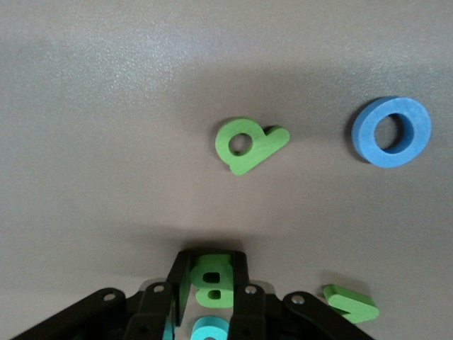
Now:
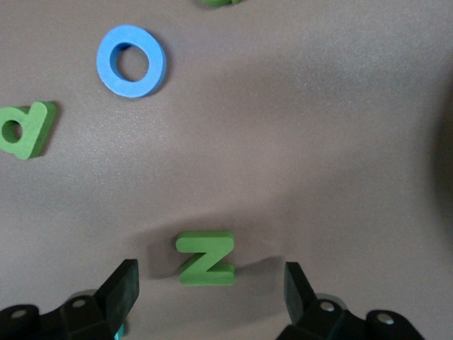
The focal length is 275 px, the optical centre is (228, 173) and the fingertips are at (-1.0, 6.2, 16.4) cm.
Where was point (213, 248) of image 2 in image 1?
[358, 312]
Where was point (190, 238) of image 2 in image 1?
[343, 296]
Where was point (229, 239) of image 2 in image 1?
[376, 310]
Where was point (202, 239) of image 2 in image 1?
[354, 302]
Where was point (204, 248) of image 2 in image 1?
[351, 309]
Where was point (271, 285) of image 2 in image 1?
out of view
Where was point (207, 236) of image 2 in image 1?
[358, 300]
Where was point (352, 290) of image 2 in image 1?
out of view
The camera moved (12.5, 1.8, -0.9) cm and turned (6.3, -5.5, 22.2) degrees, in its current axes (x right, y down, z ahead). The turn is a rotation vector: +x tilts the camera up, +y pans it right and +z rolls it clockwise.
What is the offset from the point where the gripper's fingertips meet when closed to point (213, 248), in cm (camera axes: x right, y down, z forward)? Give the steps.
Same point in image 1: (358, 312)
Lens distortion: small
Without the rotation = (358, 312) rotated by (-6.3, 5.5, -22.2) degrees = (455, 288)
Parallax in x = 455 − 213 = 242 px
Pixels from centre = 455 − 228 = 227 px
Depth = (focal length × move right − pixels from centre × move ahead) / parallax = (275 × 12.5 − 227 × (-0.9)) / 242 = (3437.5 − (-204.3)) / 242 = 3641.8 / 242 = 15.0 cm
Right of the camera = (x − centre x) × depth / focal length = (213 − 228) × 15.0 / 275 = -0.8 cm
Down from the camera = (y − centre y) × depth / focal length = (248 − 173) × 15.0 / 275 = 4.1 cm
Offset = (right, down, depth) − fingertips = (-0.8, 4.1, 15.0) − (-1.0, 6.2, 16.4) = (0.2, -2.1, -1.4) cm
Between the fingers? no
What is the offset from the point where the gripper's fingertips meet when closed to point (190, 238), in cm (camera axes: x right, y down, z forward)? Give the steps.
Same point in image 1: (343, 296)
Lens distortion: small
Without the rotation = (343, 296) rotated by (-6.3, 5.5, -22.2) degrees = (431, 277)
Parallax in x = 431 − 190 = 241 px
Pixels from centre = 431 − 228 = 203 px
Depth = (focal length × move right − pixels from centre × move ahead) / parallax = (275 × 12.5 − 203 × (-0.9)) / 241 = (3437.5 − (-182.7)) / 241 = 3620.2 / 241 = 15.0 cm
Right of the camera = (x − centre x) × depth / focal length = (190 − 228) × 15.0 / 275 = -2.1 cm
Down from the camera = (y − centre y) × depth / focal length = (238 − 173) × 15.0 / 275 = 3.5 cm
Offset = (right, down, depth) − fingertips = (-2.1, 3.5, 15.0) − (-1.0, 6.2, 16.4) = (-1.1, -2.7, -1.4) cm
Between the fingers? no
